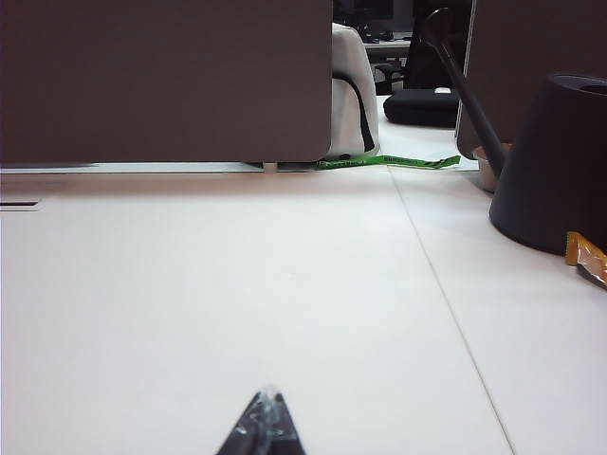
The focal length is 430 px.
> How do pixel <529, 287> and pixel <456, 214> compare, which is closer to the camera?
pixel <529, 287>
> Give me the depth of pixel <41, 300>. Measure in mm. Roughly is fine.
404
> How far is it from pixel <456, 214> over to pixel <41, 300>? Measure in mm. Roughly is fine.
481
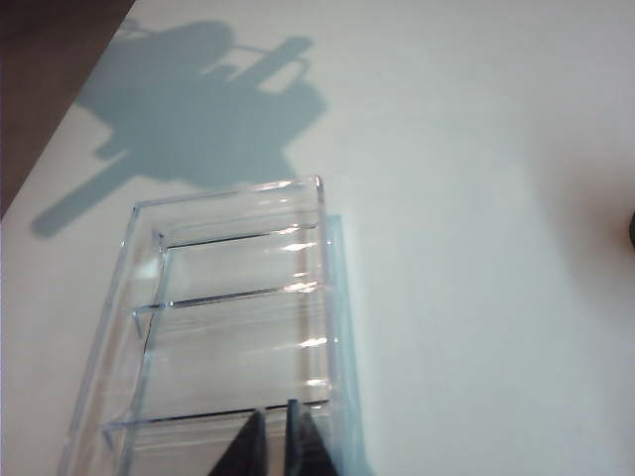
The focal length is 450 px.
> How do pixel <435, 277> and pixel <63, 199> compare, which is closer to the camera?
pixel <435, 277>
> Give me the depth of pixel <433, 357>. Measure in mm. Roughly is fine.
146
> How far is it from pixel <429, 209> over to pixel <59, 243>? Measure in mm. Roughly is fine.
165
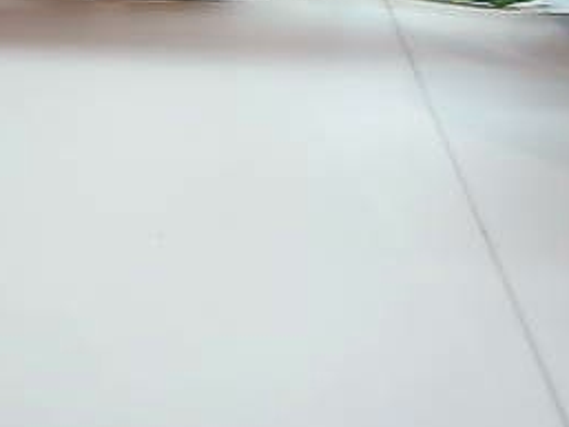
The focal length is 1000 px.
> How do pixel <125, 297> and pixel <204, 65> compare, which is closer to the camera?
pixel <125, 297>
> Give me the depth of pixel <127, 182>. Measure in mm. Roughly is fine.
482
> How far is it from pixel <401, 111> over to pixel <118, 264>? Measure in mm. Roughly is fine.
220
